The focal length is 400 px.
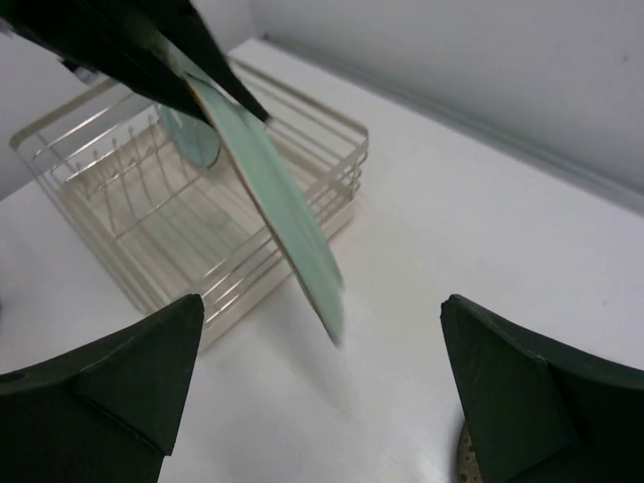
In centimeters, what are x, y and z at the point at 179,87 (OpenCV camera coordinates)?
(-7.5, -7.9, 19.6)

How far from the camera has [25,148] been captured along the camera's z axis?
56.3 cm

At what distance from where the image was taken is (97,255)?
564mm

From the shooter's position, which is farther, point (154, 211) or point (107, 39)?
point (154, 211)

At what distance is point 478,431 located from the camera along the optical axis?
0.12 m

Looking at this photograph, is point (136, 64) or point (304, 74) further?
point (304, 74)

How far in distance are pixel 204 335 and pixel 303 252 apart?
310 mm

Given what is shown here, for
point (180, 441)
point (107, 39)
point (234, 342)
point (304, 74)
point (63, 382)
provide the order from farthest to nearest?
point (304, 74) > point (234, 342) > point (180, 441) > point (107, 39) > point (63, 382)

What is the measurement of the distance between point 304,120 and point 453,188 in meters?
0.28

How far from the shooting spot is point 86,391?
76mm

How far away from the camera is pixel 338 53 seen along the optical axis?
2.627 feet

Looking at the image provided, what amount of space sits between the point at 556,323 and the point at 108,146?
0.69 metres

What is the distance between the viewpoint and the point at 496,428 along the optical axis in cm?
10.3

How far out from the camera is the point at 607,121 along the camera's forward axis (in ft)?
1.71

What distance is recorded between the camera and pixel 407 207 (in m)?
0.55

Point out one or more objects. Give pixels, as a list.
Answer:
- wire dish rack (216, 257)

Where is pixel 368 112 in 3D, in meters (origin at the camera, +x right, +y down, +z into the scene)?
(0.067, -0.228, 0.672)

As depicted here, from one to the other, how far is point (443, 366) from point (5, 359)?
53.8 centimetres
